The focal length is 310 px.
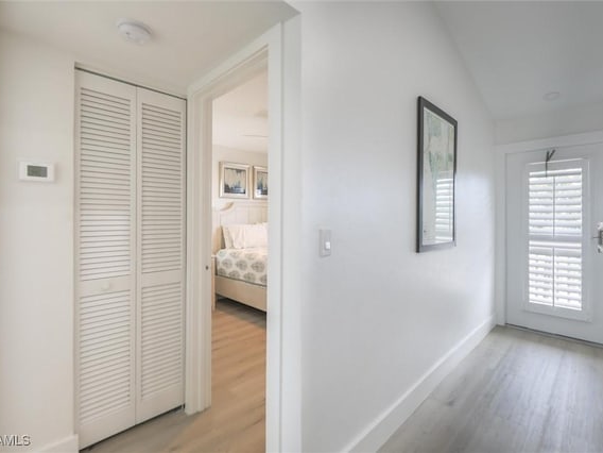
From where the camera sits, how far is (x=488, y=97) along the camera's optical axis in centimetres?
310

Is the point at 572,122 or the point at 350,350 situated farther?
the point at 572,122

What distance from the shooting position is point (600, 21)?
2129 millimetres

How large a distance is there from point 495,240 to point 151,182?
11.5ft

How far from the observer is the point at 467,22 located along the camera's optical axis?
2314mm

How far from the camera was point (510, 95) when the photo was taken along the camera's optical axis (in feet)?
9.93

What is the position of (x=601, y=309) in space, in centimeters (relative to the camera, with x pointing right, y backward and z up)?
(283, -299, -79)

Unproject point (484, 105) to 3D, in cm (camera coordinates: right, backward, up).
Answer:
(186, -320, 123)

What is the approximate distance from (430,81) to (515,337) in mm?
2690

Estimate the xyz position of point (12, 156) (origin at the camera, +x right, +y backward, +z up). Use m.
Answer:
(-1.26, -1.33, 0.30)

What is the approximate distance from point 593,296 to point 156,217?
390 centimetres

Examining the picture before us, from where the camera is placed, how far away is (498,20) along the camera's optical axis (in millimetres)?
2237

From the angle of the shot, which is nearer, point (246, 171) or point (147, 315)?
point (147, 315)

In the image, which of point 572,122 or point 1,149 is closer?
point 1,149

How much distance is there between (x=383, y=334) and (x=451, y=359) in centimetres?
116

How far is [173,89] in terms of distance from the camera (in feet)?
6.18

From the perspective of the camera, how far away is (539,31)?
2.27m

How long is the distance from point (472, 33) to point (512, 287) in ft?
8.59

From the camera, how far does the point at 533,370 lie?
2511 mm

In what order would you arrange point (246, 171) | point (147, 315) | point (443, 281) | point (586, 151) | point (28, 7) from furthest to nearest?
1. point (246, 171)
2. point (586, 151)
3. point (443, 281)
4. point (147, 315)
5. point (28, 7)

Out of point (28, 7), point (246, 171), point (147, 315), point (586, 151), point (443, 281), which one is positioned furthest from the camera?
point (246, 171)

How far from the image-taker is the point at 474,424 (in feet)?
6.04

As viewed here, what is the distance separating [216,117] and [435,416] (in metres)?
3.50
